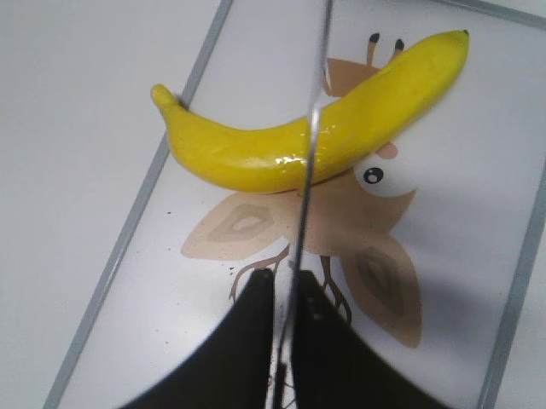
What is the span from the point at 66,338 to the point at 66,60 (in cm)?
17.5

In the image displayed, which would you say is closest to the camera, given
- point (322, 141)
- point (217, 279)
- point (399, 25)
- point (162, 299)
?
point (162, 299)

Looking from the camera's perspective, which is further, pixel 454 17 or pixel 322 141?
pixel 454 17

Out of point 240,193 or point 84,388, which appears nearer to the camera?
point 84,388

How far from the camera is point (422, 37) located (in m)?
0.254

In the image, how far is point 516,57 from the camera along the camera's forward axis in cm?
24.8

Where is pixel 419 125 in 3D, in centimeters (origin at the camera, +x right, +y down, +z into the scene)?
(8.3, -3.9, 24.4)

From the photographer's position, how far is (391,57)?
253 mm

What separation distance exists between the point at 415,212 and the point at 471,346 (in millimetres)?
161

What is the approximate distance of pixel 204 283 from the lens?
237 millimetres

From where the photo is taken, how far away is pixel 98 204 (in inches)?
10.13

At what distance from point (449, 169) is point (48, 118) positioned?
0.815 feet

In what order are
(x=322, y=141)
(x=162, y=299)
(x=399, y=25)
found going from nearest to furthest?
(x=162, y=299)
(x=322, y=141)
(x=399, y=25)

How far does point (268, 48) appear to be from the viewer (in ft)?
0.863

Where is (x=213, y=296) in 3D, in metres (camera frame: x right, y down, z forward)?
(-0.035, 0.059, 0.235)

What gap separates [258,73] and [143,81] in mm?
74

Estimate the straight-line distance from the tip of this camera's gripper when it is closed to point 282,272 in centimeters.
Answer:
11.5

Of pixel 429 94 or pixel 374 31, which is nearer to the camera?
pixel 429 94

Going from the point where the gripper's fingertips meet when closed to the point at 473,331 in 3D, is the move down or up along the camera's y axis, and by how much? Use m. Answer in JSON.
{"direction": "down", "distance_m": 0.041}

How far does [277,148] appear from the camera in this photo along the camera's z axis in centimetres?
21.2

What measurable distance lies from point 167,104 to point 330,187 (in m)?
0.103

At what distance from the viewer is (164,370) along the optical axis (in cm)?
9.6

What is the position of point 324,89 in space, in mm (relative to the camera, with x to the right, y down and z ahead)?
(29, -62, 252)

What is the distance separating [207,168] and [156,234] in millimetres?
58

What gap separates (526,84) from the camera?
0.803 ft

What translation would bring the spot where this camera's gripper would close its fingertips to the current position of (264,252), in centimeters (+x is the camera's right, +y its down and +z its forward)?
(-0.9, 0.2, 11.7)

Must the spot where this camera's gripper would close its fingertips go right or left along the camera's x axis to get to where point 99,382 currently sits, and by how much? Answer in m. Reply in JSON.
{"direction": "left", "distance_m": 0.030}
